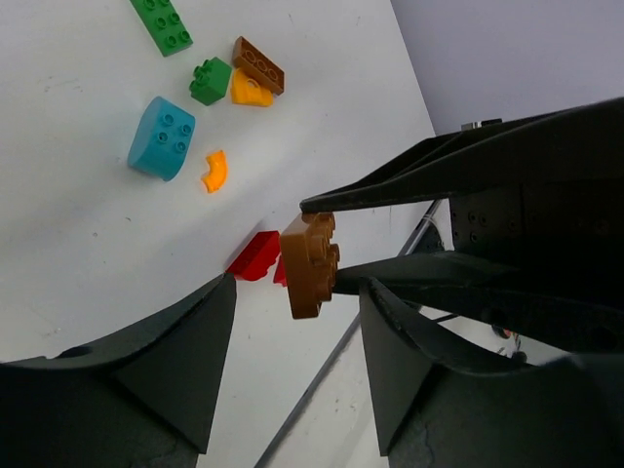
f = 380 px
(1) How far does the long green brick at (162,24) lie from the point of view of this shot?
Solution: 33.2 cm
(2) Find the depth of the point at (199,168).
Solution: 36.1 cm
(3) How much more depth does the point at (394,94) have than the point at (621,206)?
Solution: 51.3 cm
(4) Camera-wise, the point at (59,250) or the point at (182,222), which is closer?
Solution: the point at (59,250)
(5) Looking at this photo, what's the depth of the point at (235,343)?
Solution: 38.1 cm
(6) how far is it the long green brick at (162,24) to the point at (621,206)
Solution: 35.9 cm
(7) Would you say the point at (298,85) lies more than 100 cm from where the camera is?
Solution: no
